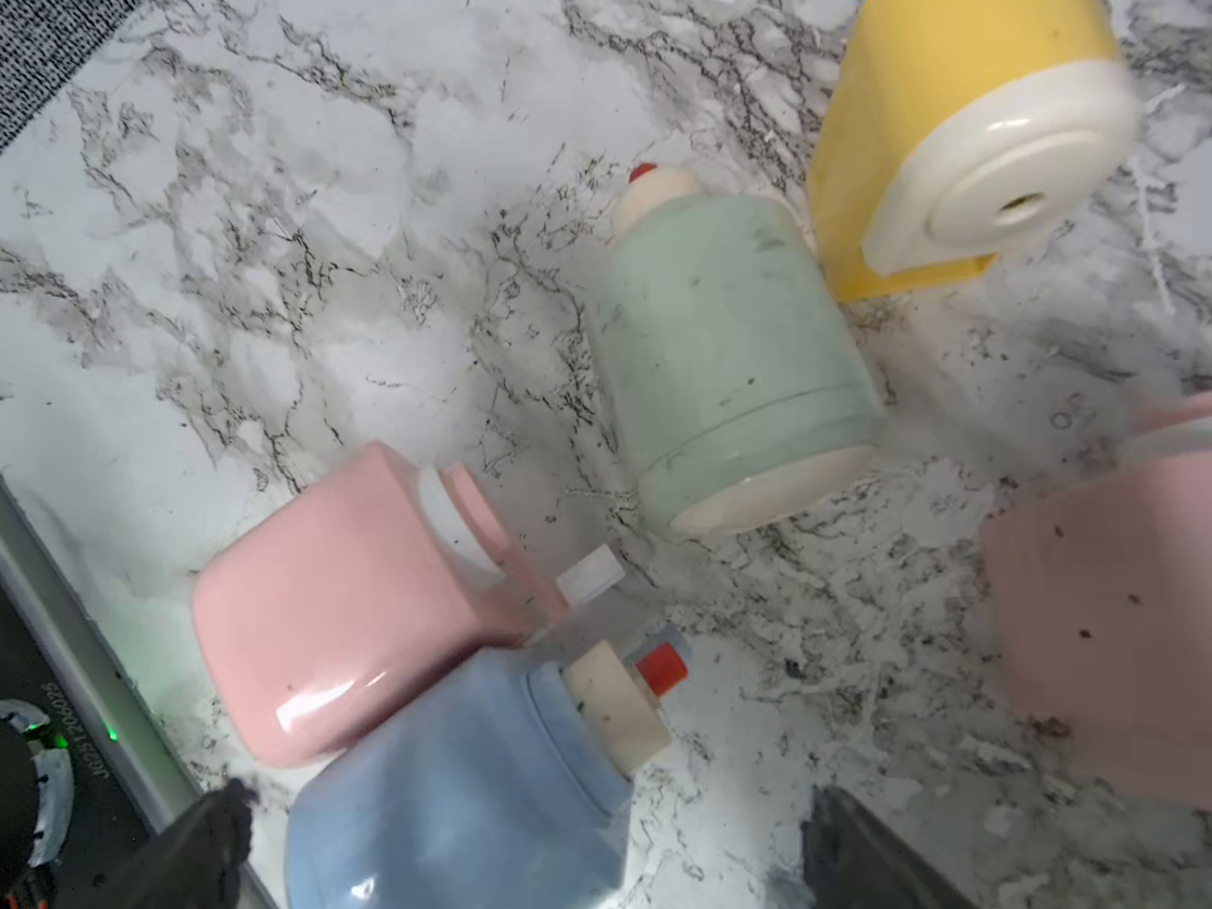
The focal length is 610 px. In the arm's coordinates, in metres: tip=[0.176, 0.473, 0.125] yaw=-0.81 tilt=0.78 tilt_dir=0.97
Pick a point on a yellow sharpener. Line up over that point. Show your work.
Yellow sharpener: pixel (983, 108)
Spot straight below the gripper: (553, 806)
Gap right in the picture ≈ 0.096 m
Gap up in the picture ≈ 0.133 m
Picture right, in the arm's axes = (cos(yaw), sin(yaw)) = (cos(-0.81), sin(-0.81)) = (0.689, -0.724)
Picture up, in the arm's axes = (-sin(yaw), cos(yaw)) = (0.724, 0.689)
Move = gap right × picture right + gap up × picture up = 0.096 × (0.689, -0.724) + 0.133 × (0.724, 0.689) = (0.162, 0.022) m
Goal = tip + move = (0.176, 0.473) + (0.162, 0.022) = (0.338, 0.495) m
Distance to move = √(0.162² + 0.022²) = 0.163 m
Lined up to begin with (within 0.02 m)? 0.163 ≥ 0.02, so no
